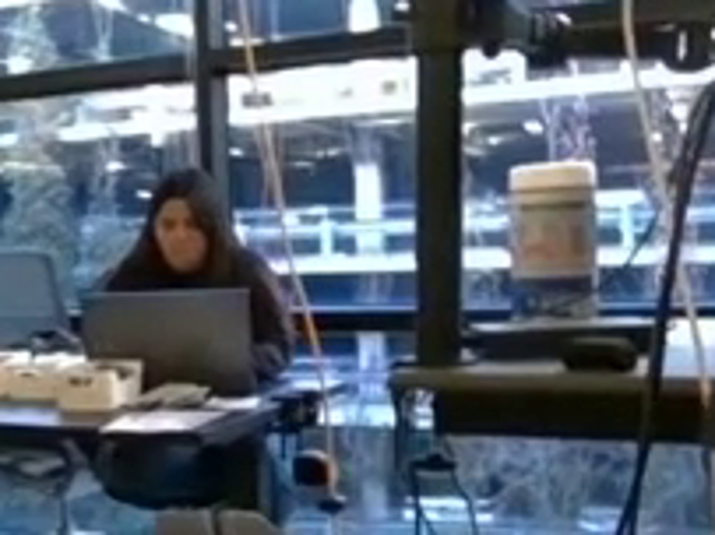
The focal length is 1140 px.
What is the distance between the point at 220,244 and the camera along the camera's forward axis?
2.777 meters

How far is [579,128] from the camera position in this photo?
9.889 ft

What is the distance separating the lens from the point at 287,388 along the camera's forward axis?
7.885 ft

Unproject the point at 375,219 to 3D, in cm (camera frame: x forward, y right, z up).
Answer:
(332.6, 3.1, 12.9)

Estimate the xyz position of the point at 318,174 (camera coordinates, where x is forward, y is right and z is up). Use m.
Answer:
(3.349, -0.127, 0.263)

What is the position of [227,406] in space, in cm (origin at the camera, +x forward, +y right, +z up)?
(217.4, -25.3, -26.7)

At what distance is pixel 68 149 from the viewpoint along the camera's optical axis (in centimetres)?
352.0

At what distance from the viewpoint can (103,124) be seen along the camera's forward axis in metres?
3.490

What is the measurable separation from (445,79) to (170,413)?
1115 millimetres

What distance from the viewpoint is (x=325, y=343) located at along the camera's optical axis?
11.037 ft

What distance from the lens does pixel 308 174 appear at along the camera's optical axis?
3.359 meters

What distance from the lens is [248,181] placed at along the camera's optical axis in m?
3.392

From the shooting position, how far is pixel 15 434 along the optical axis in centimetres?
204.3
